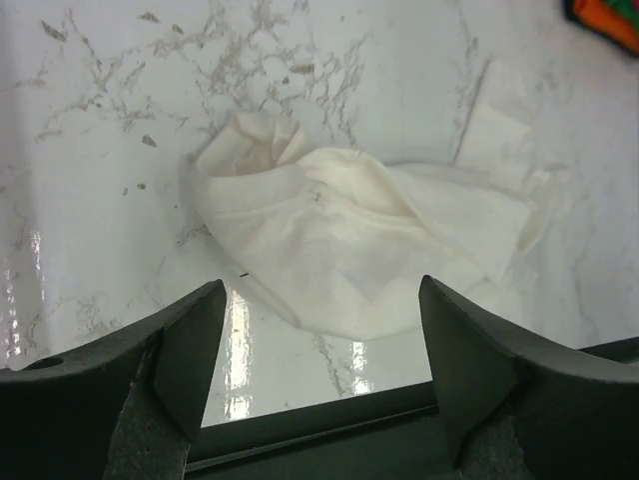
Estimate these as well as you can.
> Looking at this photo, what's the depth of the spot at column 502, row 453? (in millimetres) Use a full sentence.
The spot at column 502, row 453 lies at roughly 80 mm from the camera.
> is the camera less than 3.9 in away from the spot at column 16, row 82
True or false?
false
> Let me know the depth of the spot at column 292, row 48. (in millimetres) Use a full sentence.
Along the camera's viewing axis, the spot at column 292, row 48 is 341 mm out.
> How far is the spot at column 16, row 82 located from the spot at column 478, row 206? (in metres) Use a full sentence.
The real-world distance between the spot at column 16, row 82 and the spot at column 478, row 206 is approximately 0.377 m.
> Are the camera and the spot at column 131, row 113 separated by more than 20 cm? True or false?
true
